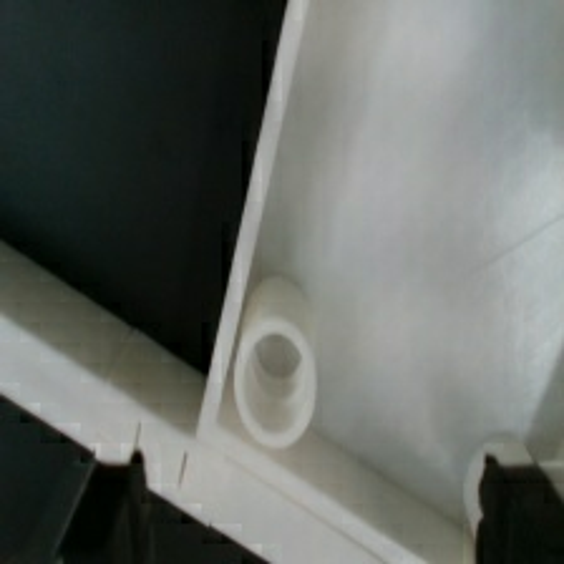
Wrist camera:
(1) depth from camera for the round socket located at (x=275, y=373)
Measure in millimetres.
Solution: ~184 millimetres
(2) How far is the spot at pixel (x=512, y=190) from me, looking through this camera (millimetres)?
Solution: ~166 millimetres
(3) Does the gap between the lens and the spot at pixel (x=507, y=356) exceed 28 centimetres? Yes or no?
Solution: No
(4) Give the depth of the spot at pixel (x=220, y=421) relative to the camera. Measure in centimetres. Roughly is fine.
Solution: ~16 centimetres
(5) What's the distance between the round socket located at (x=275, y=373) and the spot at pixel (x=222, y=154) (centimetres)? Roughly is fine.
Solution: ~6 centimetres
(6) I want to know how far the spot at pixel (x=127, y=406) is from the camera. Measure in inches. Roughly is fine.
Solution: ~6 inches
